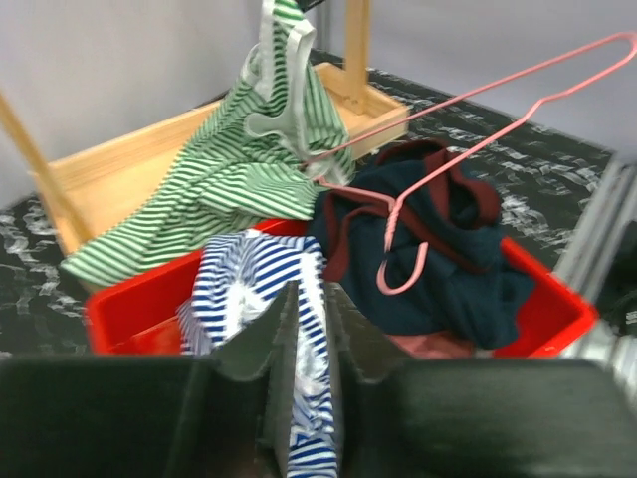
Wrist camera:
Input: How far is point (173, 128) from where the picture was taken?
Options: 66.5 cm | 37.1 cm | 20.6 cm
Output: 66.5 cm
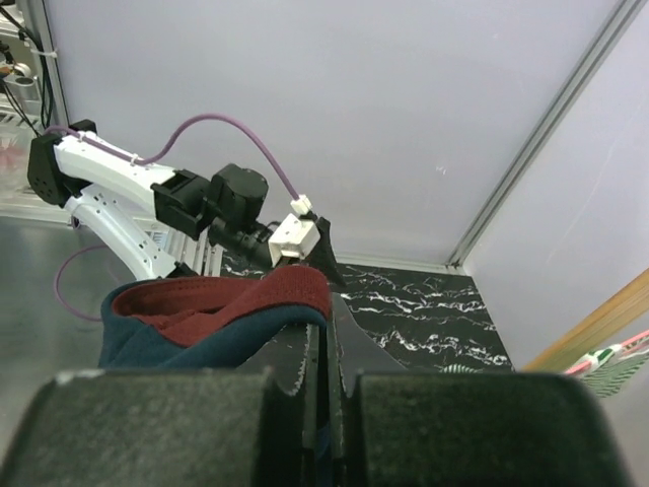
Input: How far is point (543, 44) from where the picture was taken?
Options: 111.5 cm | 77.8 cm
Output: 77.8 cm
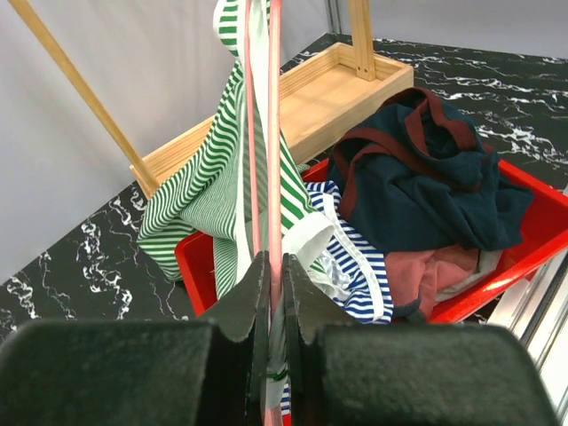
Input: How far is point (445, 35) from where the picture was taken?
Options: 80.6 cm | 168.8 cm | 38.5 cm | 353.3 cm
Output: 80.6 cm
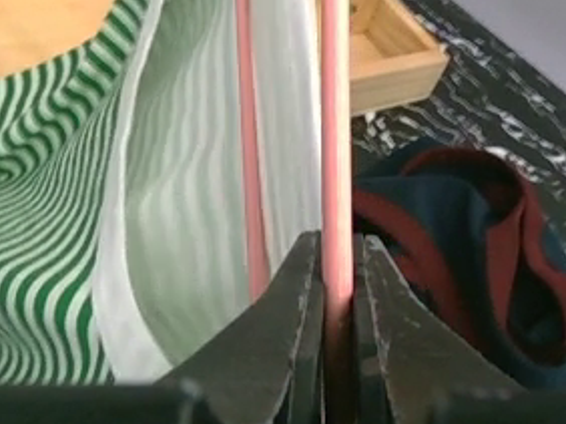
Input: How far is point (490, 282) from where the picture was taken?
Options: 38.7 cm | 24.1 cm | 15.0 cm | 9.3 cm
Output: 38.7 cm
